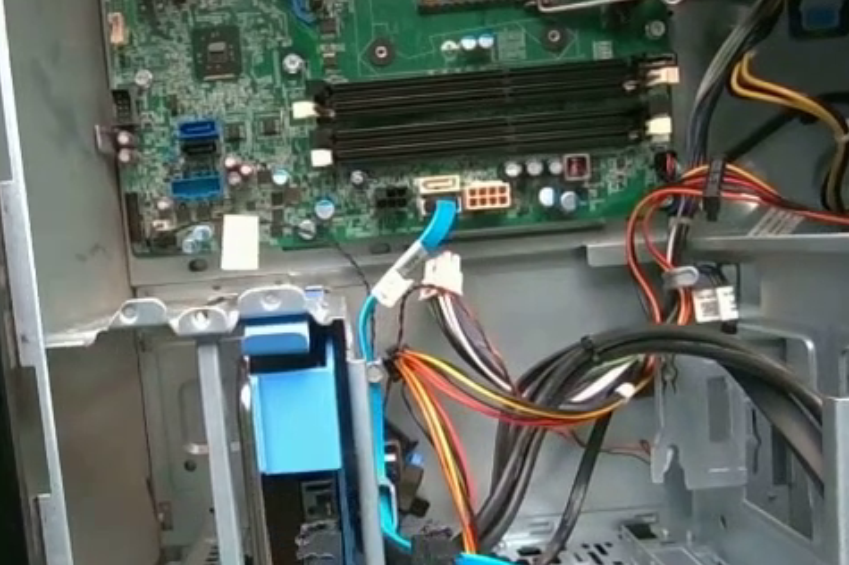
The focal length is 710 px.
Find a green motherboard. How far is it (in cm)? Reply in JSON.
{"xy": [336, 59], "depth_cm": 31.2}
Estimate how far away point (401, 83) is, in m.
0.307
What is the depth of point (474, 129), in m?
0.307
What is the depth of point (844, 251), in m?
0.205
